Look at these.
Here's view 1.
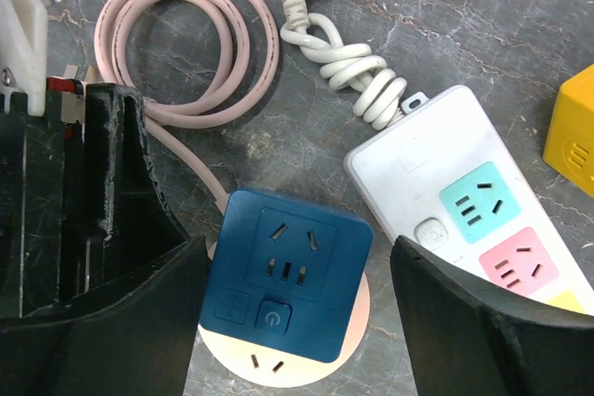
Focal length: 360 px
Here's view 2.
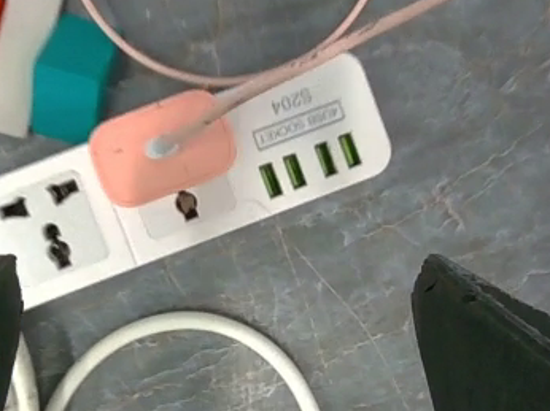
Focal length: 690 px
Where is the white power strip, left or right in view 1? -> right
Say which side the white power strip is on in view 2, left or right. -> left
